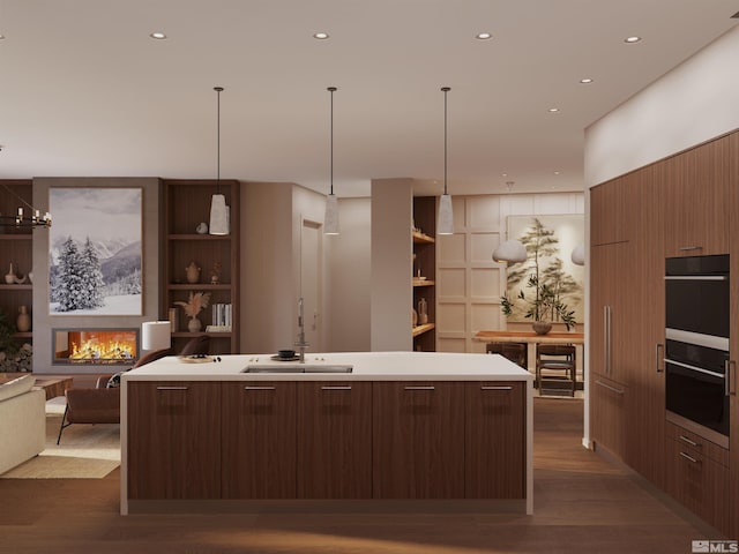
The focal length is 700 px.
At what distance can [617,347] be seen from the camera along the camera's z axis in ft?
16.9

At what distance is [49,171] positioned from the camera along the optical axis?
27.3 ft

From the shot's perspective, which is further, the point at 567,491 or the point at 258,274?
the point at 258,274

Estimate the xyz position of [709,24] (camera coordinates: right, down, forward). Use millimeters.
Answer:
(1689, -1253, 3490)

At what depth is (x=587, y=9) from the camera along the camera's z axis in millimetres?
3295

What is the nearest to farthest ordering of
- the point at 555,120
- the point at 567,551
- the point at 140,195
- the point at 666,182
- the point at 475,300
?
the point at 567,551
the point at 666,182
the point at 555,120
the point at 140,195
the point at 475,300

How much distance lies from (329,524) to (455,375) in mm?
1105

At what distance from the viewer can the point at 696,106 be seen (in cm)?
393

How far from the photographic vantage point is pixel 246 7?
327 centimetres

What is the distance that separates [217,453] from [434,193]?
6.84 m

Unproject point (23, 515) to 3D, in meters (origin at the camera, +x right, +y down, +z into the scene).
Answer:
(-2.07, 1.43, 4.20)

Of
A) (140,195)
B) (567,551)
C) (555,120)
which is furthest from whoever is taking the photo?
(140,195)

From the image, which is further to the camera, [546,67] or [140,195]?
[140,195]

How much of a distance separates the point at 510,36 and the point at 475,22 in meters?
0.30

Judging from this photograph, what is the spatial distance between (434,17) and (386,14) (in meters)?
0.24

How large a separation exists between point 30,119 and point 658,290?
4846 millimetres

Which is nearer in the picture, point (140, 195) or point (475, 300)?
point (140, 195)

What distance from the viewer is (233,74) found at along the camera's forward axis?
4.35 m

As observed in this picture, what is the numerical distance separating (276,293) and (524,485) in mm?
5602

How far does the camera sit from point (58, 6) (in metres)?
3.25

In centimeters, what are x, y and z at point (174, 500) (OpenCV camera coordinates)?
(-115, 132, 414)

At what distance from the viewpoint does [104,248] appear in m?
8.77

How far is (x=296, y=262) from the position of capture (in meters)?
9.34
